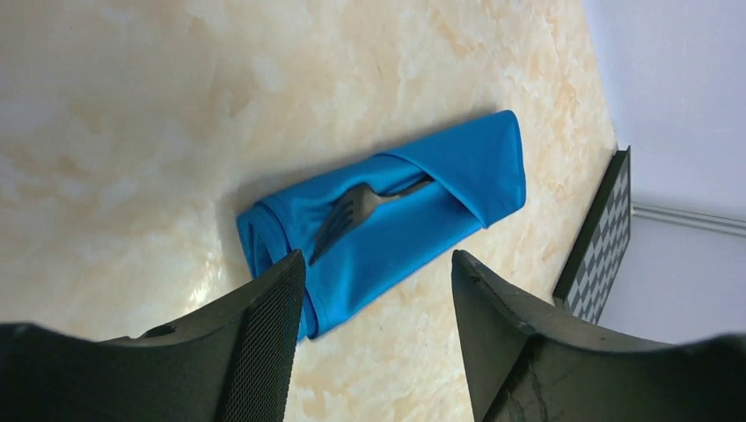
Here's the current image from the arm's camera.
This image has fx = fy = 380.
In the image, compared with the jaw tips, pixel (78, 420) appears lower.
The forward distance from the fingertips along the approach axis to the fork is 5.5 cm.
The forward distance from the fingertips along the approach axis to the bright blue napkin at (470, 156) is 13.1 cm.
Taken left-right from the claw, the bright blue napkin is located 6.7 cm right.
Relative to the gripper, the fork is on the left.
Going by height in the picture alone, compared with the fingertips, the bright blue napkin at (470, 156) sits higher.
